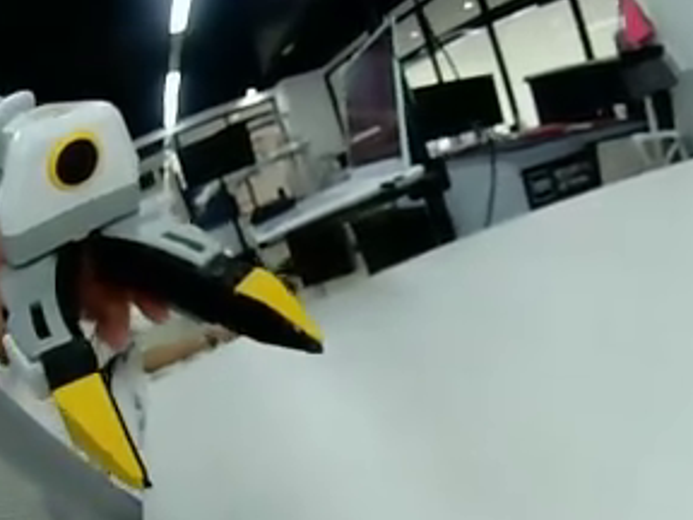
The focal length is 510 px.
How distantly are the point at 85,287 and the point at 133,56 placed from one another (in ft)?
13.21

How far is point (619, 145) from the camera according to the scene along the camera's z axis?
1.96m

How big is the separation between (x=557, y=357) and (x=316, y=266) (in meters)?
2.83

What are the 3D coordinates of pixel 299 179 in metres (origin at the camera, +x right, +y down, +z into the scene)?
(-0.404, -0.688, 4.282)

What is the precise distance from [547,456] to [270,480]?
0.561 ft

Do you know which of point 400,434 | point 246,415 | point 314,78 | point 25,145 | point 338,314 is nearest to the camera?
point 25,145

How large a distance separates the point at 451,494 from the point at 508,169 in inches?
76.54

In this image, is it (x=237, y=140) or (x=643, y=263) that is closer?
(x=643, y=263)

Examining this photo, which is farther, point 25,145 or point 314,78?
point 314,78

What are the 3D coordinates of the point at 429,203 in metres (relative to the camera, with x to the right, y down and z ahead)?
(0.139, -0.098, 0.861)

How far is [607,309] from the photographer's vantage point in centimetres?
36.5

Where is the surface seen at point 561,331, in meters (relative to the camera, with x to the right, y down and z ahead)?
(0.161, 0.050, 0.356)

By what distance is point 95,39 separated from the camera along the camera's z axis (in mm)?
3085

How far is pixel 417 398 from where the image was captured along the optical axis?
335 millimetres

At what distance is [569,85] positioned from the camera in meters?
2.77

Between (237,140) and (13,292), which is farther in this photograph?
(237,140)

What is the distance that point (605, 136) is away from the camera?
6.492 ft

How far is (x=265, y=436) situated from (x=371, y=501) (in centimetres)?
13.2

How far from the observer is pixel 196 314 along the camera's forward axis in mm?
241

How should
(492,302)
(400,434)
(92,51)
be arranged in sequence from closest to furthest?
(400,434), (492,302), (92,51)

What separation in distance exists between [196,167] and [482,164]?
6.977 ft

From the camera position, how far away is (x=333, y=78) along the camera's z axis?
4.99 m

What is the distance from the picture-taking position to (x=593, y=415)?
248 mm
